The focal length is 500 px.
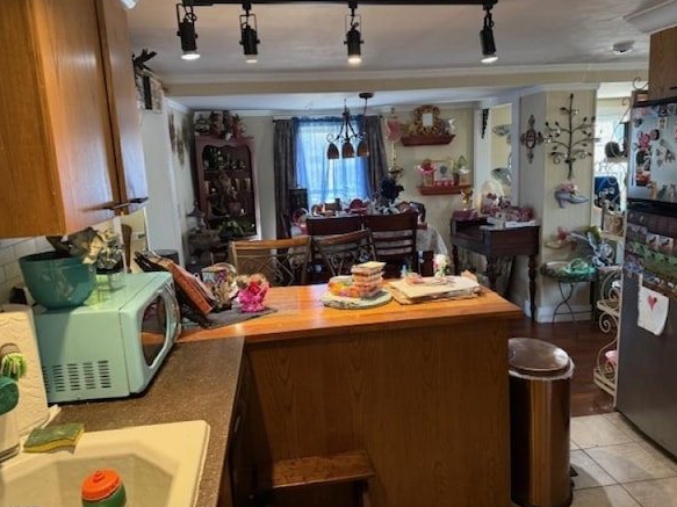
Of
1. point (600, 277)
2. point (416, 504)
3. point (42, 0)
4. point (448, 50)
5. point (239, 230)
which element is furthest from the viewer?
point (239, 230)

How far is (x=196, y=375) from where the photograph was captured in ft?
4.91

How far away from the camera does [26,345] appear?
3.86 ft

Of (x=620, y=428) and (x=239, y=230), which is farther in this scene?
(x=239, y=230)

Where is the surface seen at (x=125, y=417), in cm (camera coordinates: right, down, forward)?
(-53, 41, 127)

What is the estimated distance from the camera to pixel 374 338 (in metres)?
1.85

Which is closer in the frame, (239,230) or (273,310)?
(273,310)

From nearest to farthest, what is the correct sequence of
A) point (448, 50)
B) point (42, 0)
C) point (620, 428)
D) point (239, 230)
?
point (42, 0)
point (620, 428)
point (448, 50)
point (239, 230)

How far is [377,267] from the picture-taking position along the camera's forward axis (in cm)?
209

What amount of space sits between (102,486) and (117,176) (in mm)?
832

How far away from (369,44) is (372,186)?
3227 millimetres

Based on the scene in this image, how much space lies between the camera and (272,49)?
3017 millimetres

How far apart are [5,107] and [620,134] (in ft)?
23.2

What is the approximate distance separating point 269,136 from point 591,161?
361cm

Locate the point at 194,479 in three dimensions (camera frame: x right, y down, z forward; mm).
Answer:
(-281, 443, 998)

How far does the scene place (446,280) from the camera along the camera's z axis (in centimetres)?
216

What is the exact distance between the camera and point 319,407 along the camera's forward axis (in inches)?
74.0

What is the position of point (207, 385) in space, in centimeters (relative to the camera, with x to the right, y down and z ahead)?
(-37, 37, 142)

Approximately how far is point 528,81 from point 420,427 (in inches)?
130

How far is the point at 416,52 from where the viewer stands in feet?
10.9

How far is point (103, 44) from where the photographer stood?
1366mm

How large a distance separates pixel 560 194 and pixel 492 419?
291 centimetres

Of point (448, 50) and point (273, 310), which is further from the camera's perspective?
point (448, 50)
